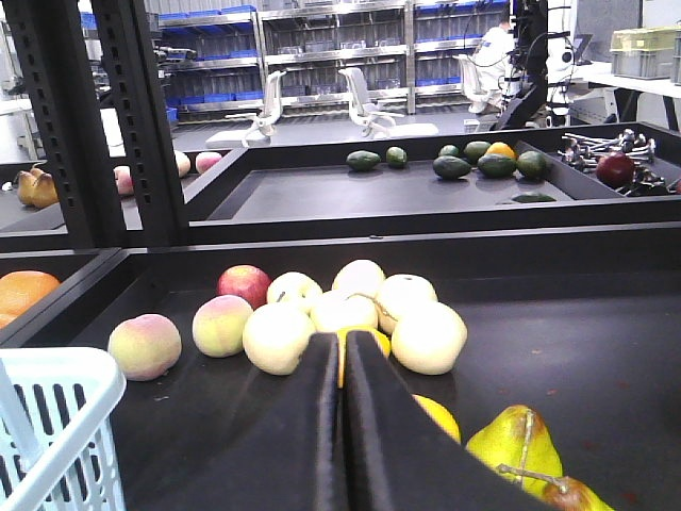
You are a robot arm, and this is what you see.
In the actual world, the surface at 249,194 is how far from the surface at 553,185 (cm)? 73.1 centimeters
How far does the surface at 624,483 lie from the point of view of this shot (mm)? 429 millimeters
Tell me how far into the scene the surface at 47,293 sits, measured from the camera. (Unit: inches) 28.8 inches
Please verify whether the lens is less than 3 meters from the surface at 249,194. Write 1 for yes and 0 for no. 1
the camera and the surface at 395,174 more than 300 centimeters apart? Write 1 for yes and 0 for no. 0
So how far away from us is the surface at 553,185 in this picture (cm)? 122.3 centimeters
